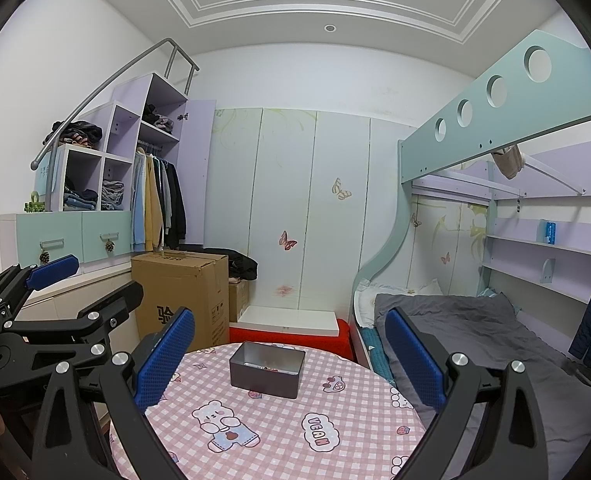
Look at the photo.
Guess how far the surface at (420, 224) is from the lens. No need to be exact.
Its depth is about 62 inches.
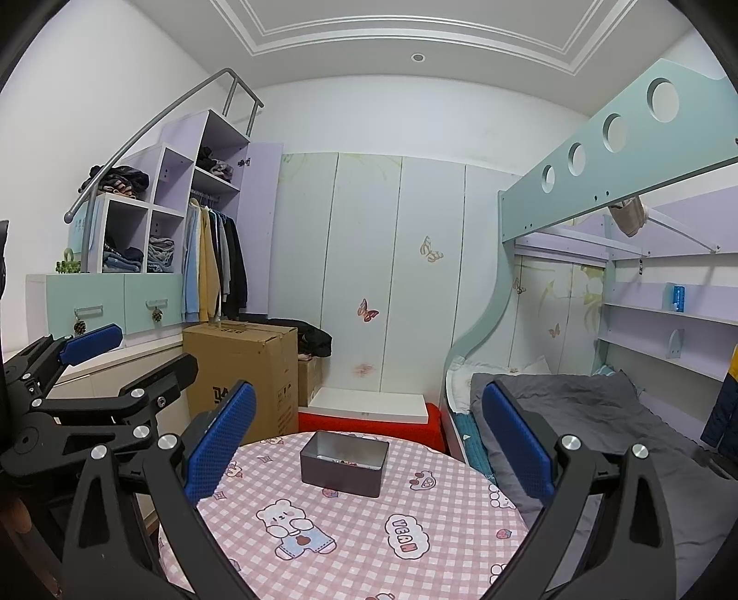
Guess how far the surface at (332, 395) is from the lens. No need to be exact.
Its depth is about 62 inches.
